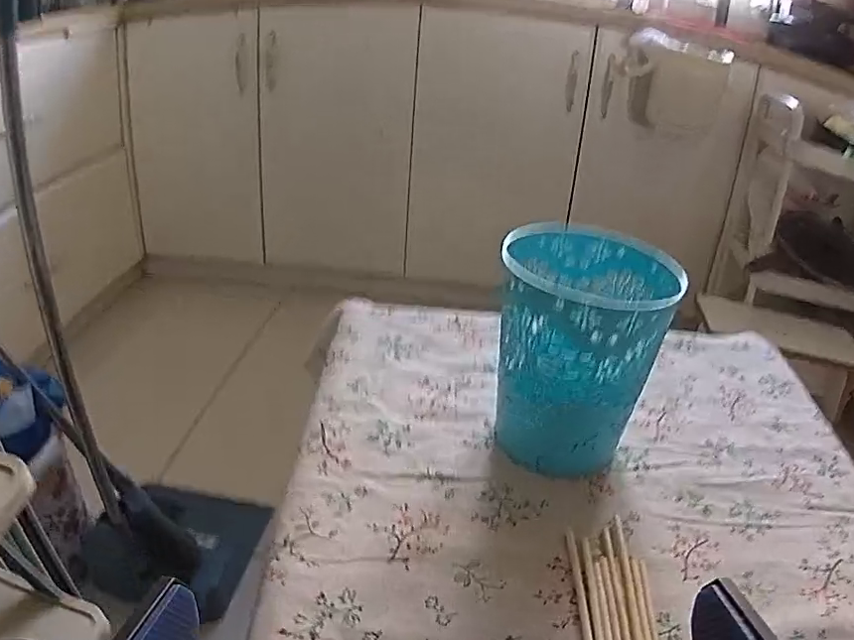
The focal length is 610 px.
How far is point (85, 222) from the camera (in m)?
1.252
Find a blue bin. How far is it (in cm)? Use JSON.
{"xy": [584, 353], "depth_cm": 39.1}
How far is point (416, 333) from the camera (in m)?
0.615
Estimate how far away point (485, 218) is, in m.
1.388
